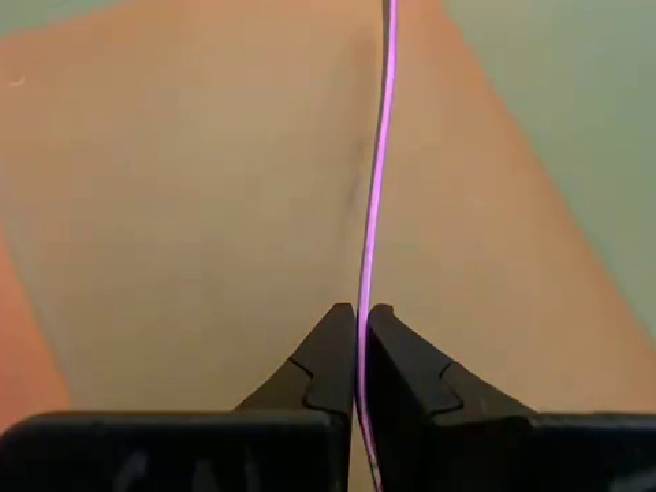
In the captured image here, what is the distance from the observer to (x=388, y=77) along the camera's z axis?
167 millimetres

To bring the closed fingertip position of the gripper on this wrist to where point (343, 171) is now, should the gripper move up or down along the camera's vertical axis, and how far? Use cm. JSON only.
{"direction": "up", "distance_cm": 4.6}

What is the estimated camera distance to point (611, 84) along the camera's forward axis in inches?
7.51

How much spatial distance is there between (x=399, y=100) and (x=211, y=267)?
93 mm

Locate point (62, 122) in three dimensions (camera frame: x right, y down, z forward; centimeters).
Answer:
(-8.8, -4.1, 14.3)

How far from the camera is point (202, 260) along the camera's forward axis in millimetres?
141

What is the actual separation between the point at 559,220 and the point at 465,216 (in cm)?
3.8

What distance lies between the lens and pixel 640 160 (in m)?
0.183

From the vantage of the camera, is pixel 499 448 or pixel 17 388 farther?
pixel 17 388

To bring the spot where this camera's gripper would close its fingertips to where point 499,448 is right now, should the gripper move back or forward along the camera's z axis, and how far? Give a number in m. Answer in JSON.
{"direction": "back", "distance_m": 0.069}

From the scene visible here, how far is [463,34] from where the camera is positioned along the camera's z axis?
181mm

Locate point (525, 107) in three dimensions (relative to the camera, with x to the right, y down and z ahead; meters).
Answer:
(0.078, -0.055, 0.178)

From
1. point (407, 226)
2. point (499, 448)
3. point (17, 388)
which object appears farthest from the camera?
point (407, 226)

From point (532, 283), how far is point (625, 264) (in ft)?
0.134

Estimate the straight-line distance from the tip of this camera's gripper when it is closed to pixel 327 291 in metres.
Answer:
0.038

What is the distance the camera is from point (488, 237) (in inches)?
6.32

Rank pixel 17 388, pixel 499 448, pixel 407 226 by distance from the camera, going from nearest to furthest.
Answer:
pixel 499 448, pixel 17 388, pixel 407 226

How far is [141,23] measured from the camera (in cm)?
15.6

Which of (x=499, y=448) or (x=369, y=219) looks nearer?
(x=499, y=448)

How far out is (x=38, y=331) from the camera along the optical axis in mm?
128

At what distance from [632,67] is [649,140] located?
3.5 centimetres

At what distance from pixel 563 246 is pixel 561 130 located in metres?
0.049

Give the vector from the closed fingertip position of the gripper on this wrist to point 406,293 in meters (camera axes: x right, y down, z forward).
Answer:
(0.020, -0.003, 0.041)

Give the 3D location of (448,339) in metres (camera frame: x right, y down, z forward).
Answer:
(0.040, 0.031, 0.149)

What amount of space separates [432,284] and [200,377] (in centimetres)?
8.2

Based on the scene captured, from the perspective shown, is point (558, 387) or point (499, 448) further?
point (558, 387)

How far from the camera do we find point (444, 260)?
15.5cm
